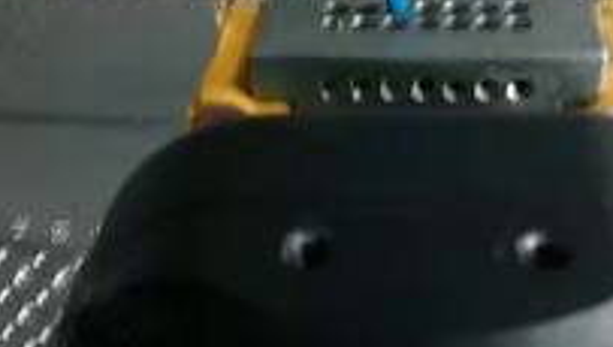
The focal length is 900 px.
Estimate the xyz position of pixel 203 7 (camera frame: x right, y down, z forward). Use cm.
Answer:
(-4.6, -7.4, 40.9)

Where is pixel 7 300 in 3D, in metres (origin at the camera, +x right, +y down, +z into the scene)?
(-0.149, 0.063, 0.476)

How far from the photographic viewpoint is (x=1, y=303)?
0.477m

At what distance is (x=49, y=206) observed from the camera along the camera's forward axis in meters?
0.455

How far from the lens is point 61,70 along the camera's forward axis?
0.432 meters

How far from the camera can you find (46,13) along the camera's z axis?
0.425m

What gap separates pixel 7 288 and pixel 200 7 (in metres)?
0.178

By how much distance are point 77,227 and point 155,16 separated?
114 millimetres

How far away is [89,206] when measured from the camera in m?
0.451

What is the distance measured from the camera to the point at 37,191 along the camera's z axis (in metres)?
0.454

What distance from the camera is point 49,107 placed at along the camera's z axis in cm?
43.9

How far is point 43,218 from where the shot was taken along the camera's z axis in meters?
0.458

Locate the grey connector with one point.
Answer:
[421, 46]
